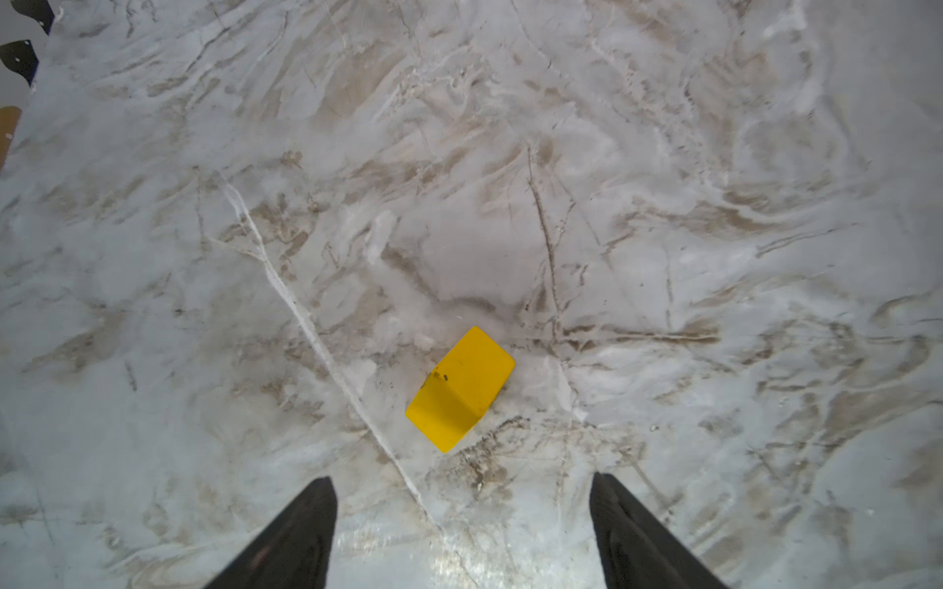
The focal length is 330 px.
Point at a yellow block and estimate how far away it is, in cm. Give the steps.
Pixel: (460, 388)
Edge pixels: (422, 432), (500, 346)
Span in pixels = √((500 - 422)² + (432 - 346)²) = 116 px
True span ≈ 5.8 cm
Depth = focal length · true span / span in pixels = 330 · 5.8 / 116 = 16.5 cm
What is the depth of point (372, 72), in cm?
20.3
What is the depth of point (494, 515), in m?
0.168
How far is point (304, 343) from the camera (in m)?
0.186
